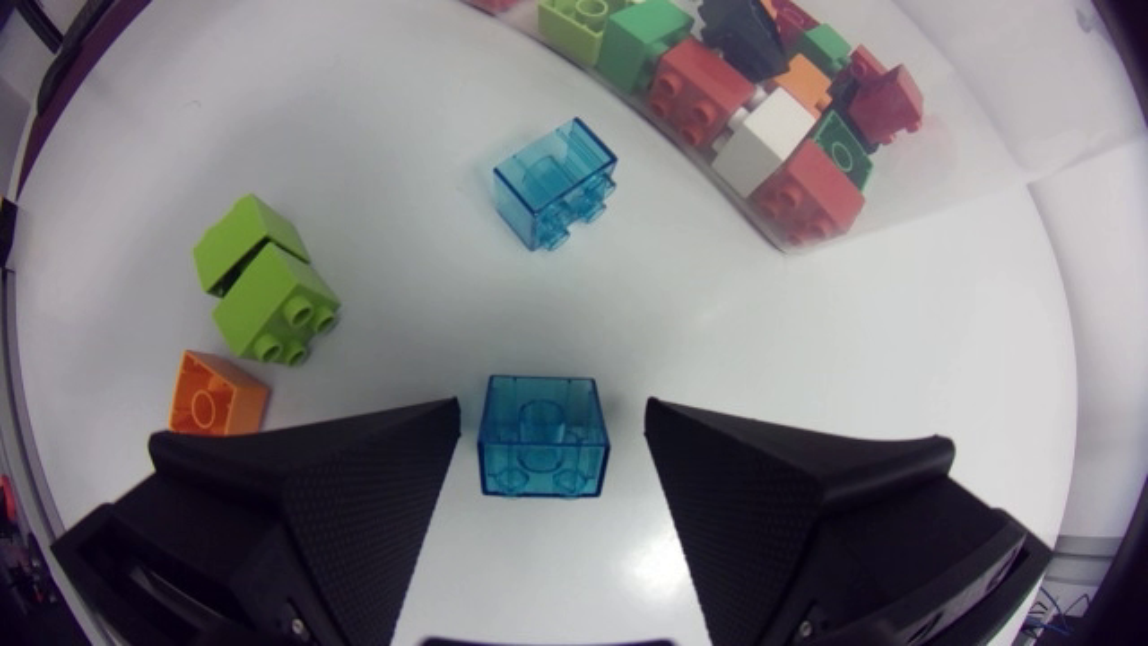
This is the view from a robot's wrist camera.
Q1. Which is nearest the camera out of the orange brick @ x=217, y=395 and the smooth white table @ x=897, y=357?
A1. The orange brick.

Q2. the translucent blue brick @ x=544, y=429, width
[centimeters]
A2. 3.3 cm.

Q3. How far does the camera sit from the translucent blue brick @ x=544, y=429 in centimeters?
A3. 10.2 cm.

